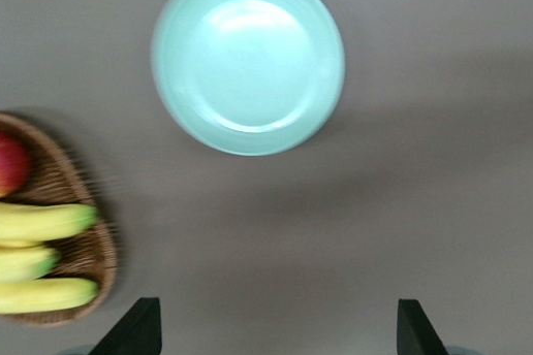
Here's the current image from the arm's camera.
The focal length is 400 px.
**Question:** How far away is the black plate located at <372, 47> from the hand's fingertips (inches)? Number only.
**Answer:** No black plate in view.

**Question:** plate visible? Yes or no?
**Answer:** Yes.

